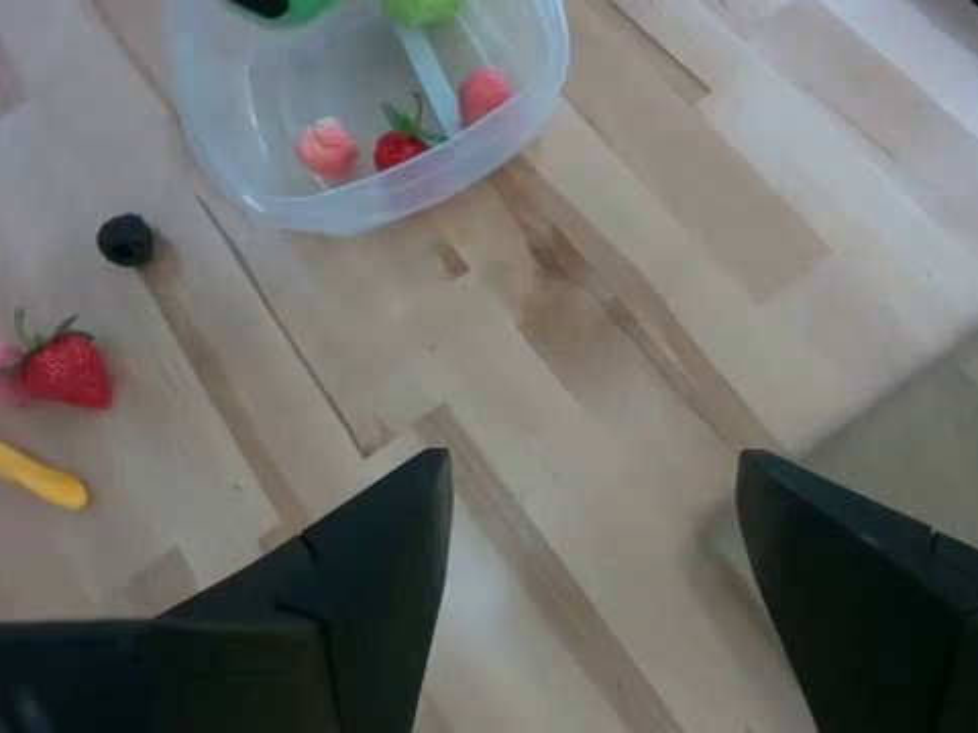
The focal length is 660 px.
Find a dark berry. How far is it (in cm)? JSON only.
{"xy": [125, 237], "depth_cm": 31.2}
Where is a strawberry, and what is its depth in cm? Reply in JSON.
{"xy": [60, 369], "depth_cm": 28.7}
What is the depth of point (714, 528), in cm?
26.6
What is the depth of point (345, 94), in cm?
34.1
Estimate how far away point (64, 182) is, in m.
0.35
